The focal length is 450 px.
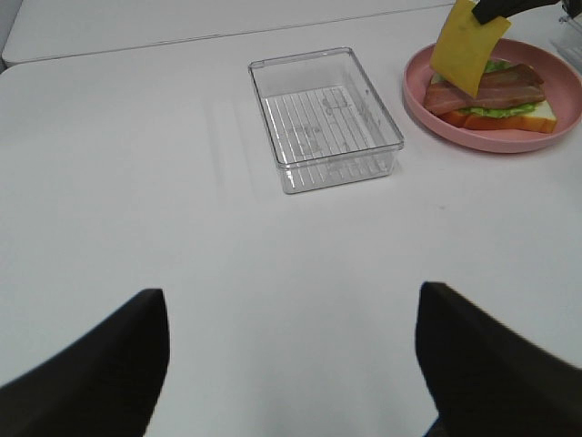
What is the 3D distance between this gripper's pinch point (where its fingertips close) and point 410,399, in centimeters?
26.5

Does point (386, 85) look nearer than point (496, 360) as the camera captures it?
No

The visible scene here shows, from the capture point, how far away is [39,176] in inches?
19.91

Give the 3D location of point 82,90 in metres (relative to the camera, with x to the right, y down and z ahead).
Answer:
(-0.279, -0.145, 0.610)

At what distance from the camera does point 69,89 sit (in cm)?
61.2

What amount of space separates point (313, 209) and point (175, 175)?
160 millimetres

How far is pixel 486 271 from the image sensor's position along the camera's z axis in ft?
1.346

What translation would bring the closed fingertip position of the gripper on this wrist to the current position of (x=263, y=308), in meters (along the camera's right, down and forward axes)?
(-0.023, 0.064, 0.272)

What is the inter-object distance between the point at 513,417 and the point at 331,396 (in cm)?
29.0

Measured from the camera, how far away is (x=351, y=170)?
1.567 ft

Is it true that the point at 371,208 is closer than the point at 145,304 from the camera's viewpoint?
No

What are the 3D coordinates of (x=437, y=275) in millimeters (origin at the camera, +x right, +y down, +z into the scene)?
(135, 70, 409)

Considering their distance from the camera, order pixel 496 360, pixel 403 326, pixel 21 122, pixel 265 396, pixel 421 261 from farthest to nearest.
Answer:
1. pixel 21 122
2. pixel 421 261
3. pixel 403 326
4. pixel 265 396
5. pixel 496 360

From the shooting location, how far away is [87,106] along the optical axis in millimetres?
587

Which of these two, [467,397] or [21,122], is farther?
[21,122]

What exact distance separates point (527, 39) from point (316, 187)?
42.9cm

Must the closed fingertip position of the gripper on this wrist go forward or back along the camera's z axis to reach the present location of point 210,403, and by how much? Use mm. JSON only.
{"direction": "forward", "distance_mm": 221}

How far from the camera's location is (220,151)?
1.724 ft

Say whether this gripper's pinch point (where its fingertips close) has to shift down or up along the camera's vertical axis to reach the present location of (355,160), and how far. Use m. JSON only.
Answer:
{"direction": "up", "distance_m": 0.071}

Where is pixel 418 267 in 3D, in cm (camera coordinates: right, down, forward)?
(11.9, 6.3, 41.5)

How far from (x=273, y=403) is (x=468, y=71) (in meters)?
0.397

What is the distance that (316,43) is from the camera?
26.54 inches

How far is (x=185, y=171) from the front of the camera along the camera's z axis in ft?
1.659

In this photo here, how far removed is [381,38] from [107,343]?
66.9 centimetres

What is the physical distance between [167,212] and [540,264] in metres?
0.362

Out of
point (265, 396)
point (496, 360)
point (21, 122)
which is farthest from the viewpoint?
point (21, 122)

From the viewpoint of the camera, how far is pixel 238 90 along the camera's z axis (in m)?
0.602
